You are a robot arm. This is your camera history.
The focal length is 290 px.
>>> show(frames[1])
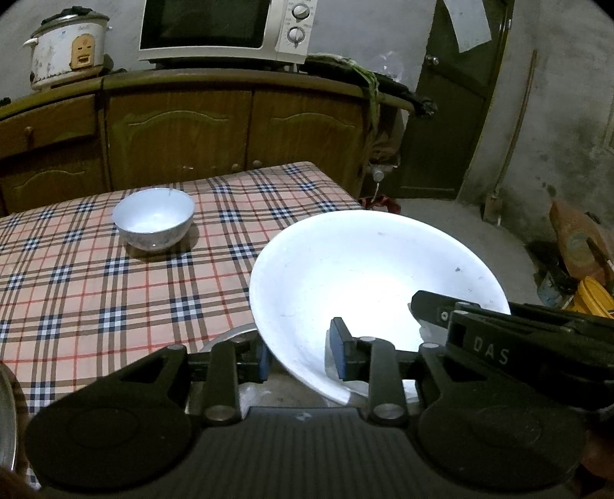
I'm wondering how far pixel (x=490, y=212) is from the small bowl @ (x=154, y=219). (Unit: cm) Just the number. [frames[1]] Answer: 233.4
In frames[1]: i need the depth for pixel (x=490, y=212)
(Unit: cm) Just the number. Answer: 194.0
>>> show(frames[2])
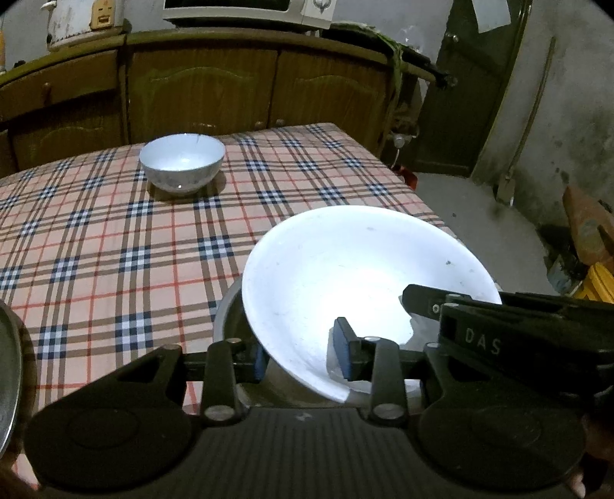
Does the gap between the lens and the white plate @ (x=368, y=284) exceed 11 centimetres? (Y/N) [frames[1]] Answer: Y
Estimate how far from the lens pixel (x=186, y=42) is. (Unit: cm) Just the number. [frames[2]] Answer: 47.9
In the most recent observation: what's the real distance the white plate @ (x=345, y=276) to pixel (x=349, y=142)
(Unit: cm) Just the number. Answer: 53.4
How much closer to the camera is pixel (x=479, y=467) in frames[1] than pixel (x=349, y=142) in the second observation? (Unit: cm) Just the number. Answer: 62.7
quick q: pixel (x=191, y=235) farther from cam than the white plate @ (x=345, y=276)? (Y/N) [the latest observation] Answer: Y
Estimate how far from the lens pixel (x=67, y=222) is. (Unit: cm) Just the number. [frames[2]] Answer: 31.2
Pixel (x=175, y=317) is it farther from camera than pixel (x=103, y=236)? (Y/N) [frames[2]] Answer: N
